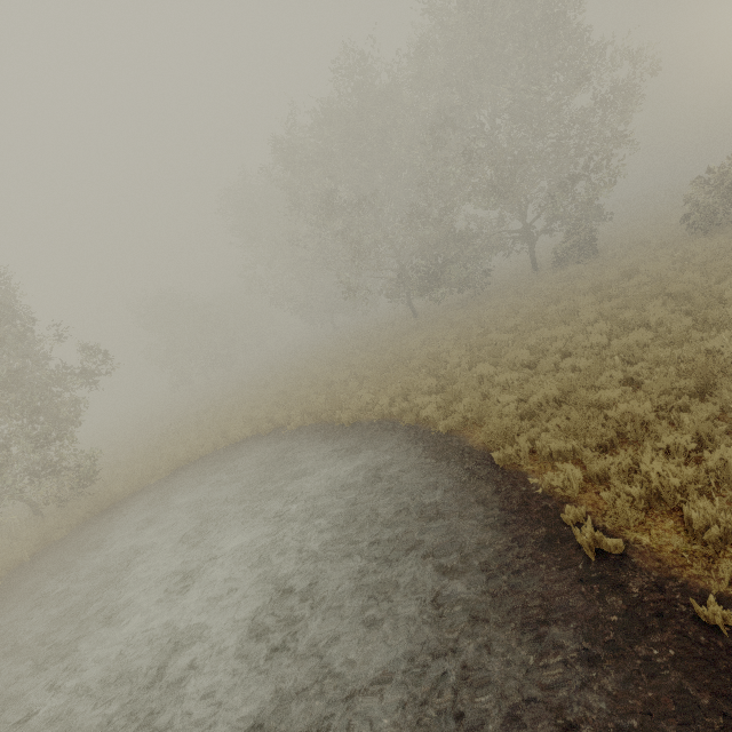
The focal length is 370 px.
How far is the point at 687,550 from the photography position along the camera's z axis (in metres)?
4.27

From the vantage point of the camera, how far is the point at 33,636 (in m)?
8.26

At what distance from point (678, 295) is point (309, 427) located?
1300 centimetres

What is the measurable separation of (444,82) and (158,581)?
26.4 meters

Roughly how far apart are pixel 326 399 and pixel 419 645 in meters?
11.9

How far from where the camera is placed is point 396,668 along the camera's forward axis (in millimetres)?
4402

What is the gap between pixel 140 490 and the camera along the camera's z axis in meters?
15.6

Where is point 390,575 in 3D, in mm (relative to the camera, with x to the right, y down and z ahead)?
(388, 3315, 5781)

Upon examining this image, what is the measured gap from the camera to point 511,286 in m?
22.1

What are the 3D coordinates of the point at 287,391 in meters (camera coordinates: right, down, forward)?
(-4.29, 1.41, 20.03)

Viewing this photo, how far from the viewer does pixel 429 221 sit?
77.6ft

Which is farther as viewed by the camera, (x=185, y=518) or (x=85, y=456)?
(x=85, y=456)

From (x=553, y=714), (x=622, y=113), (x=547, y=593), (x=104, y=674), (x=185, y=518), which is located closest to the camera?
(x=553, y=714)

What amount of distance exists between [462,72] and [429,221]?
770 cm

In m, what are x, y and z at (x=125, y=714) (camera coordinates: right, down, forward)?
(-3.55, 5.13, 5.39)

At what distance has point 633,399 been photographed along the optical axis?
21.9 feet

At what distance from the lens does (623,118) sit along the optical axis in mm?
19328

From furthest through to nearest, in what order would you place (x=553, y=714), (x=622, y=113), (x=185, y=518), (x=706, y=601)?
(x=622, y=113) > (x=185, y=518) > (x=706, y=601) > (x=553, y=714)

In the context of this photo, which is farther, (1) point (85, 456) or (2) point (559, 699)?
(1) point (85, 456)

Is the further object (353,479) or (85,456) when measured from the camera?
(85,456)

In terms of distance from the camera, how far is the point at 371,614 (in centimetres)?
526
